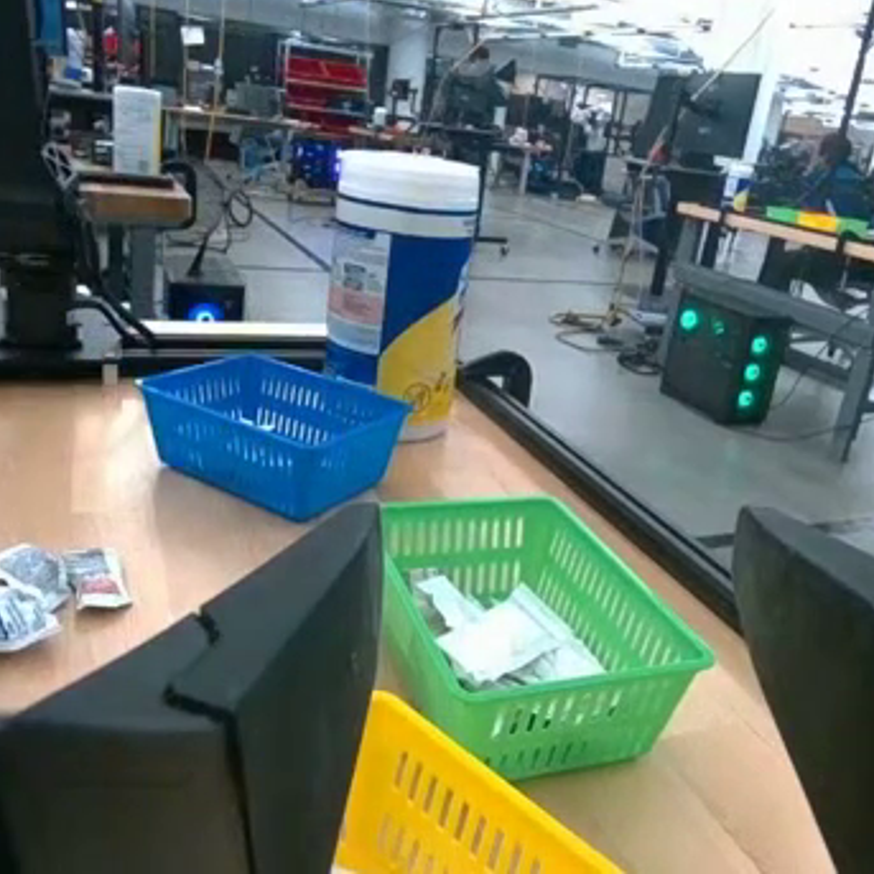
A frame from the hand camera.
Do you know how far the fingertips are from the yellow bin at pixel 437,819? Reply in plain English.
Measured at the fingertips, my distance to the yellow bin at pixel 437,819 is 194 mm.
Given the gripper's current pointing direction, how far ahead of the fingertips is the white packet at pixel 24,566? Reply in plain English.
Projected onto the approach axis, the distance from the fingertips to the white packet at pixel 24,566 comes to 278 mm.
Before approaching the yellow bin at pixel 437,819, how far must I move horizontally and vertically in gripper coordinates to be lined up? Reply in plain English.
The alignment correction needed for the yellow bin at pixel 437,819 in the gripper's own frame is 22 mm left and 160 mm down.
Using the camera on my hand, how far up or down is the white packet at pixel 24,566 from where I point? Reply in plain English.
In the wrist view, the vertical jog that puts the tool tip in line with the white packet at pixel 24,566 is 168 mm down.
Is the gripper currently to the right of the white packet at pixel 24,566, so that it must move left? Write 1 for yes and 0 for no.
1
